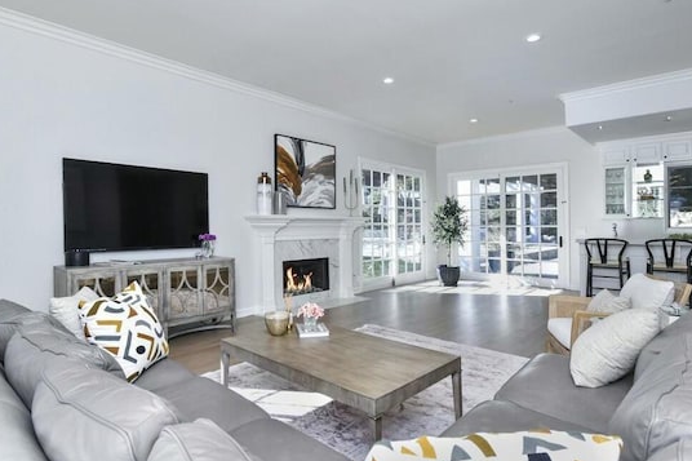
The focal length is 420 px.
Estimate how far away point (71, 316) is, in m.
2.04
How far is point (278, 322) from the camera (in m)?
2.73
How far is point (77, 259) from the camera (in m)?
3.69
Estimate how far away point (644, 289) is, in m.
2.53
